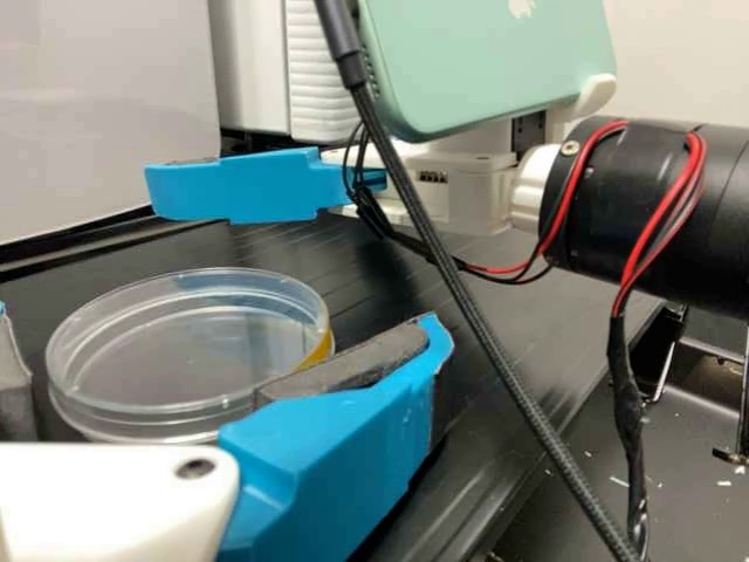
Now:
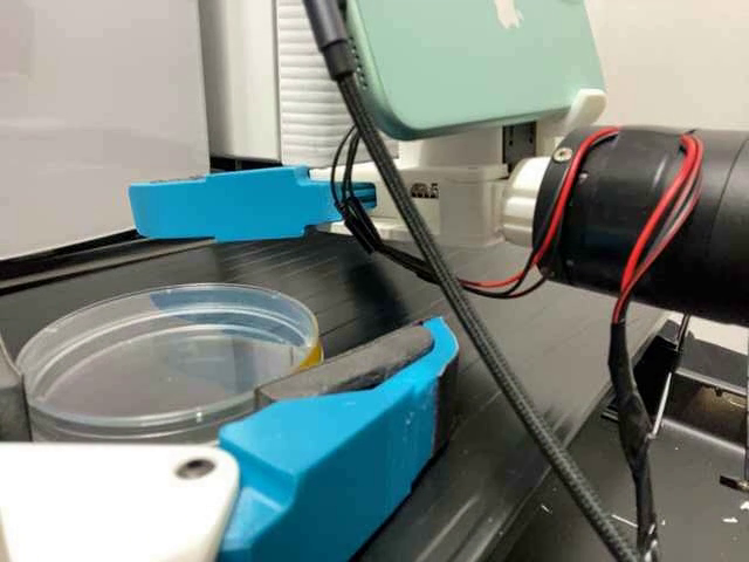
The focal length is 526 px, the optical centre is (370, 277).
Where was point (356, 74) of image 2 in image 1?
[369, 82]
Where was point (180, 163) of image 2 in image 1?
[191, 136]
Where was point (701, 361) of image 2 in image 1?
[705, 330]
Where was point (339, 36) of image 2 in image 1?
[353, 47]
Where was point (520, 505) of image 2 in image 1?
[520, 483]
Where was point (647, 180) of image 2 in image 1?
[651, 178]
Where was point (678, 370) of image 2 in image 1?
[681, 339]
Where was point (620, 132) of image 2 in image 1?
[627, 127]
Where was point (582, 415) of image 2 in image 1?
[583, 394]
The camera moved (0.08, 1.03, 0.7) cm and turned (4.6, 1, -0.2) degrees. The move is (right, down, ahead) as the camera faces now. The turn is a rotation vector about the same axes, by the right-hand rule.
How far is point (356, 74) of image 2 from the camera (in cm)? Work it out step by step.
Same point in image 1: (369, 82)
Lens distortion: small
With the camera's turn undone = (369, 82) rotated by (-4.6, -1, 0.2) degrees = (361, 129)
Disparity in y = 129 - 74 = 55 px
Pixels from centre = 129 - 277 = -148 px
Depth = (focal length · move down - pixels from centre · move ahead) / disparity = (526 · 1.03 - (-148) · 0.7) / 55 = (541.78 - (-103.6)) / 55 = 645.38 / 55 = 11.7 cm
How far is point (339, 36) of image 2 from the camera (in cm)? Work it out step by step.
Same point in image 1: (353, 47)
Lens distortion: small
With the camera's turn undone = (353, 47) rotated by (-4.6, -1, 0.2) degrees = (345, 95)
Disparity in y = 95 - 36 = 59 px
Pixels from centre = 95 - 277 = -182 px
Depth = (focal length · move down - pixels from centre · move ahead) / disparity = (526 · 1.03 - (-182) · 0.7) / 59 = (541.78 - (-127.4)) / 59 = 669.18 / 59 = 11.3 cm
